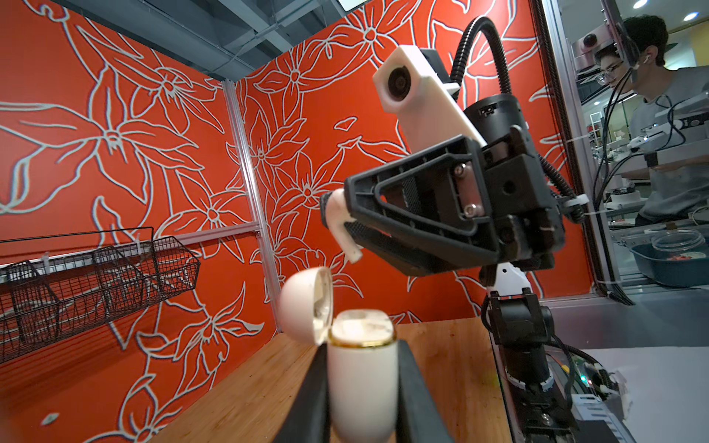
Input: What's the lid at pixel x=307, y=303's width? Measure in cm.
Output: It's about 1.9 centimeters across.
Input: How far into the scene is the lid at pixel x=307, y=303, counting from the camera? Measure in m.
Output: 0.080 meters.
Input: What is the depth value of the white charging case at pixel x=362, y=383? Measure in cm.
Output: The depth is 6.7 centimeters.
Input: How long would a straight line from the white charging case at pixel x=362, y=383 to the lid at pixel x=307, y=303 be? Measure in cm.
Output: Just about 2.7 centimeters.
